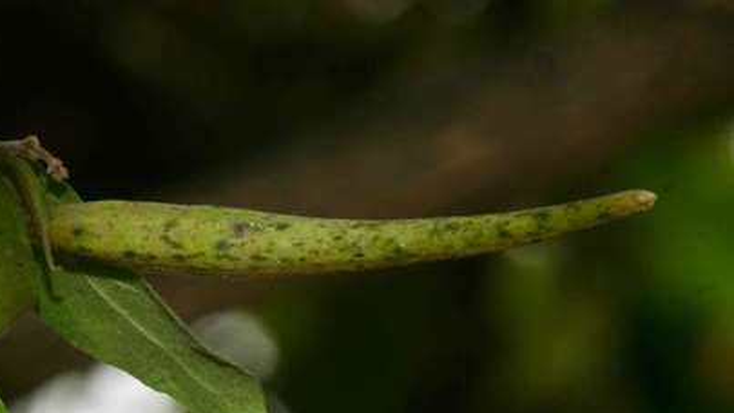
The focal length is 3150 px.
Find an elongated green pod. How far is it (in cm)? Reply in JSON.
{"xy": [305, 234], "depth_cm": 33.5}
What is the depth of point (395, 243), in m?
0.328
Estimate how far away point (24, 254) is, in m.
0.354
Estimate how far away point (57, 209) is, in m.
0.352
